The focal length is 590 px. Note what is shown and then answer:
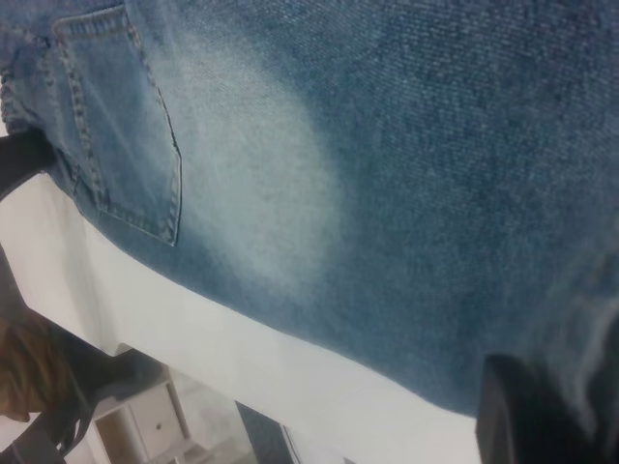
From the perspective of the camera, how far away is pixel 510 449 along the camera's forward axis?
0.090m

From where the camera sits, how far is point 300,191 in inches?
7.46

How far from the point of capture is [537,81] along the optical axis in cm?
12.1

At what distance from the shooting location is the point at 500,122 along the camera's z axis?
13.0cm

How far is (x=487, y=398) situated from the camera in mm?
116

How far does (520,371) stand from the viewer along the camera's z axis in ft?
0.371

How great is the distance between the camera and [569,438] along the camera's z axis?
3.66 inches
